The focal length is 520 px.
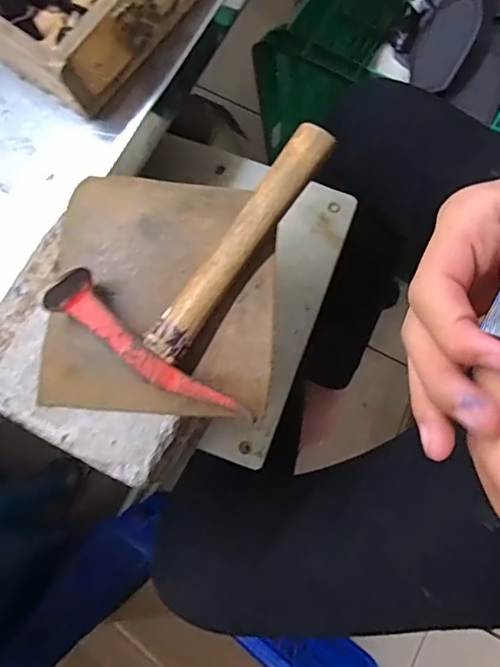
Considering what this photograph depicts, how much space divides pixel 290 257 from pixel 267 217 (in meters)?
0.164

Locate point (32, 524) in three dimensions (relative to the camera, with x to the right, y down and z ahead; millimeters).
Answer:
(-342, 299, 888)

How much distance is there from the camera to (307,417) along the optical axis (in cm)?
76.4

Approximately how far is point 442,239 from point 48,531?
35.01 inches

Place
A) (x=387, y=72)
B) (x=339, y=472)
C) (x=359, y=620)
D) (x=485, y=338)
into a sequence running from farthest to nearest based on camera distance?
(x=387, y=72) > (x=339, y=472) > (x=359, y=620) > (x=485, y=338)

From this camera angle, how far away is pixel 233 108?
130.1 cm

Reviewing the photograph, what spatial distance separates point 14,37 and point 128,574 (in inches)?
33.35

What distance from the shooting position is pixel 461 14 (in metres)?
0.577

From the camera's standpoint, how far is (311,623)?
499mm

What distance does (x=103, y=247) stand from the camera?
0.365 metres

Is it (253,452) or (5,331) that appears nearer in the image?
(5,331)

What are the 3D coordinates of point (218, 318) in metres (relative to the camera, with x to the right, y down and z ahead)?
(-0.020, -0.011, 0.347)

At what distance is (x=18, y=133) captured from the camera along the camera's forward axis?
0.425 meters

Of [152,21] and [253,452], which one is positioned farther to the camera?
[253,452]

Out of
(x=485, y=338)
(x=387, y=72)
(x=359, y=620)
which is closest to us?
(x=485, y=338)

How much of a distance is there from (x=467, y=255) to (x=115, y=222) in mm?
257

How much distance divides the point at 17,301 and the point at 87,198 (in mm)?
86

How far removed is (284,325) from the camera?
1.639ft

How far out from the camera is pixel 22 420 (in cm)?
35.6

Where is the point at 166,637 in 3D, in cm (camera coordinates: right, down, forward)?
(-10.0, 37.6, 68.9)

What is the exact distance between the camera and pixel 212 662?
2.323 feet

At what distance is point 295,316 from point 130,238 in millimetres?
193

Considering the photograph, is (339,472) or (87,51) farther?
(339,472)
